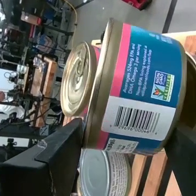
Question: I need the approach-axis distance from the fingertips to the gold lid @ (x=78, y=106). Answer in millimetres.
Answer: Looks like 69 millimetres.

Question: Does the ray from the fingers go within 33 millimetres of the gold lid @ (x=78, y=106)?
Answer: nope

